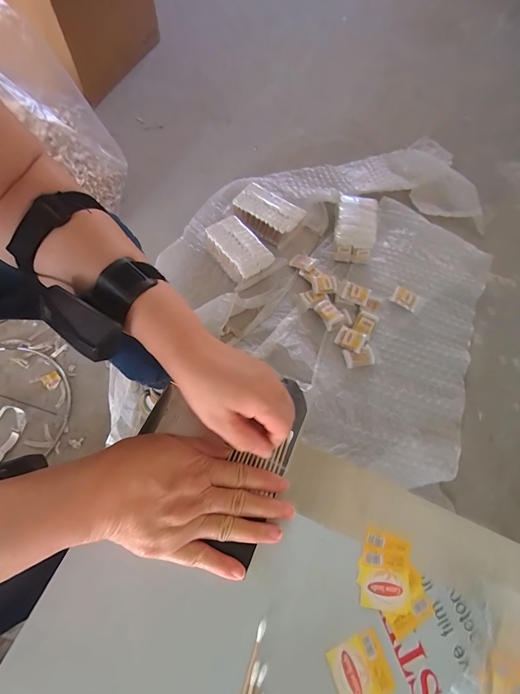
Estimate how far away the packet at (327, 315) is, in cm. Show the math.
Opposite edges: (319, 301), (338, 326)
Physical span ≈ 8.7 cm
Apparent span = √((338 - 319)² + (326 - 301)²) = 31 px
Focal length ≈ 310 px
Depth = focal length × physical span / apparent span = 310 × 8.7 / 31 = 87.0 cm
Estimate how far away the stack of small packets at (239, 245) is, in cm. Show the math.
Opposite edges: (214, 223), (257, 275)
Physical span ≈ 19.8 cm
Apparent span = √((257 - 214)² + (275 - 223)²) = 67 px
Depth = focal length × physical span / apparent span = 310 × 19.8 / 67 = 91.6 cm
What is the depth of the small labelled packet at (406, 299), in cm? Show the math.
Opposite edges: (393, 292), (418, 305)
Physical span ≈ 8.2 cm
Apparent span = √((418 - 393)² + (305 - 292)²) = 28 px
Depth = focal length × physical span / apparent span = 310 × 8.2 / 28 = 90.8 cm
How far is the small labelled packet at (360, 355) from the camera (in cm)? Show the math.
Opposite edges: (344, 360), (373, 354)
Physical span ≈ 8.1 cm
Apparent span = √((373 - 344)² + (360 - 354)²) = 30 px
Depth = focal length × physical span / apparent span = 310 × 8.1 / 30 = 83.7 cm
